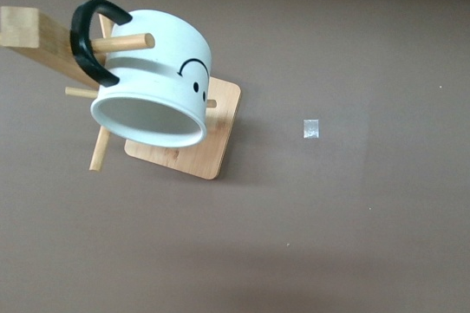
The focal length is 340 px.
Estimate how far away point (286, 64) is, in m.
0.542
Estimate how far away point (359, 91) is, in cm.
54.0
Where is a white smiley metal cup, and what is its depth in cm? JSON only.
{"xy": [133, 112], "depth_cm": 32.1}
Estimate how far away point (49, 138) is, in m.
0.567
